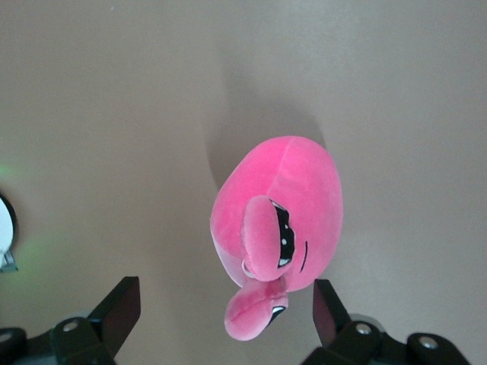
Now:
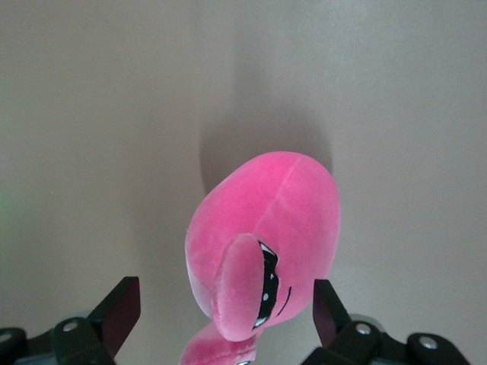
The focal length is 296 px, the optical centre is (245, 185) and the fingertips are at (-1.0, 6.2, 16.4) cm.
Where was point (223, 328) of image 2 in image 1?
[254, 267]
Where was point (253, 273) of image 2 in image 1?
[269, 219]
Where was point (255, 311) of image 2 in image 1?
[276, 250]
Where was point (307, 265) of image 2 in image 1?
[317, 221]
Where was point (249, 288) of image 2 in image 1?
[268, 231]
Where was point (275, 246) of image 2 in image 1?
[284, 205]
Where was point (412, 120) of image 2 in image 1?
[384, 89]
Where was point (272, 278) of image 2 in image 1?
[286, 228]
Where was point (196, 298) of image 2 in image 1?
[228, 270]
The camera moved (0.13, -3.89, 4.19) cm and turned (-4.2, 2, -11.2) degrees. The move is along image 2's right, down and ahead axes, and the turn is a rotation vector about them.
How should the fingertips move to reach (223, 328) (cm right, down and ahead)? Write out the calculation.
Match in image 1: (254, 267)
Lens distortion: small
Without the rotation = (254, 267) rotated by (4.2, -2, 11.2) degrees = (230, 243)
Disparity in y = 243 - 328 = -85 px
Pixels from centre = 243 - 185 = 58 px
Depth = (focal length · move down - pixels from centre · move ahead) / disparity = (296 · (-3.89) - 58 · 4.19) / (-85) = (-1151.44 - 243.02) / (-85) = -1394.46 / (-85) = 16.4 cm
Right of the camera = (x - centre x) · depth / focal length = (223 - 245) · 16.4 / 296 = -1.2 cm
Down from the camera = (y - centre y) · depth / focal length = (328 - 185) · 16.4 / 296 = 7.9 cm
From the fingertips = (right, down, depth) - fingertips = (-1.2, 7.9, 16.4) - (-1.0, 6.2, 16.4) = (-0.2, 1.7, 0.0) cm
Between the fingers? maybe
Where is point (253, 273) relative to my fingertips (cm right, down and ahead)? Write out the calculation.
Match in image 1: (269, 219)
Lens distortion: small
Without the rotation = (269, 219) rotated by (4.2, -2, 11.2) degrees = (254, 200)
Disparity in y = 200 - 273 = -73 px
Pixels from centre = 200 - 185 = 15 px
Depth = (focal length · move down - pixels from centre · move ahead) / disparity = (296 · (-3.89) - 15 · 4.19) / (-73) = (-1151.44 - 62.85) / (-73) = -1214.29 / (-73) = 16.6 cm
Right of the camera = (x - centre x) · depth / focal length = (253 - 245) · 16.6 / 296 = 0.4 cm
Down from the camera = (y - centre y) · depth / focal length = (273 - 185) · 16.6 / 296 = 4.9 cm
From the fingertips = (right, down, depth) - fingertips = (0.4, 4.9, 16.6) - (-1.0, 6.2, 16.4) = (1.4, -1.3, 0.2) cm
Between the fingers? maybe
